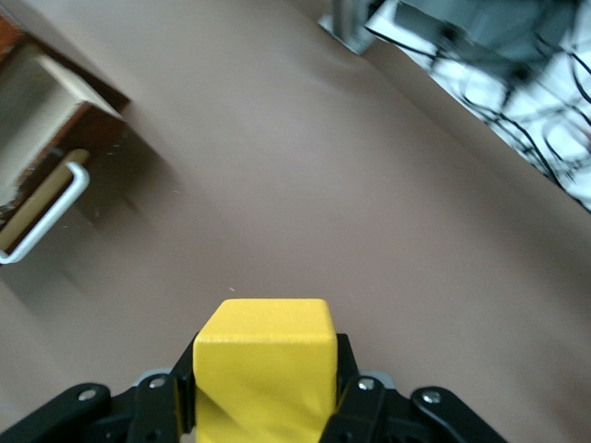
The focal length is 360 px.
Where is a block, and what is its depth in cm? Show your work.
Pixel: (265, 351)
Edges: (194, 371), (335, 371)
Size in the image = 335 - 194 = 141 px
True size: about 5.0 cm
Depth = focal length * true size / size in the image = 360 * 5.0 / 141 = 12.8 cm
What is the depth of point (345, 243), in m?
0.56
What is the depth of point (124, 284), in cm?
60.5
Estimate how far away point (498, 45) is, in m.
0.53
